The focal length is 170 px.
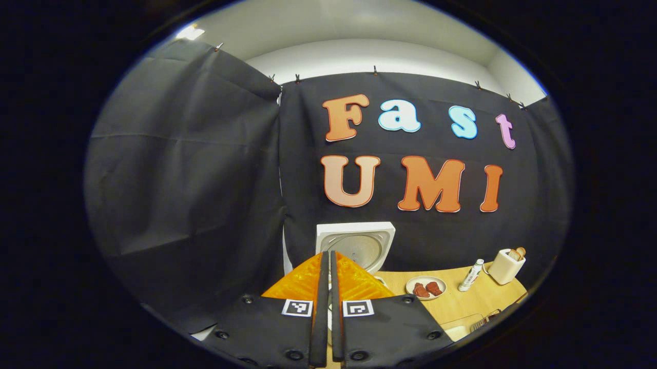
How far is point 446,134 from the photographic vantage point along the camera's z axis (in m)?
0.692

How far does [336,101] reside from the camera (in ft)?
2.889

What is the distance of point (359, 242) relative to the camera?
42.5 centimetres

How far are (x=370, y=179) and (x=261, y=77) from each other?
1029mm

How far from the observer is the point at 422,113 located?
2.415 ft

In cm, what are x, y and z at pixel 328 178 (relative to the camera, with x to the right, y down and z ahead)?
(-0.3, -4.7, 89.4)

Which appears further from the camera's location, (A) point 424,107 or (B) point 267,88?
(B) point 267,88

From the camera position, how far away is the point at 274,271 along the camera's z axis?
92.4 cm

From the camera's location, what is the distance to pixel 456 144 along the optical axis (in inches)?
26.57

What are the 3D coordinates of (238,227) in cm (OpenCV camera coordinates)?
(-42.3, 22.0, 65.9)

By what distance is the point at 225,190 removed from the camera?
0.602 m

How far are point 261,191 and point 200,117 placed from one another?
1.795 ft

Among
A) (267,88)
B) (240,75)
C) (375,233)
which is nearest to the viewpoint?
(375,233)

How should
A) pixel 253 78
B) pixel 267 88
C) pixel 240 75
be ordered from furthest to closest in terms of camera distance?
pixel 267 88, pixel 253 78, pixel 240 75

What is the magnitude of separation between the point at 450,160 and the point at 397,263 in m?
0.711

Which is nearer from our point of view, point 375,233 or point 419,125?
point 375,233

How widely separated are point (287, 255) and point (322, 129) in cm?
98.3

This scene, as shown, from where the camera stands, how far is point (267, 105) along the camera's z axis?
90.3 cm

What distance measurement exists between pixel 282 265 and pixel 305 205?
0.565m

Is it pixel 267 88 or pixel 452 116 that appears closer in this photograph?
pixel 452 116

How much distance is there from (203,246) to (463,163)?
1.304m

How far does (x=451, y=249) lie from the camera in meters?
0.679

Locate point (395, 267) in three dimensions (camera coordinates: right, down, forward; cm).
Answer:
(38.6, 53.7, 78.5)
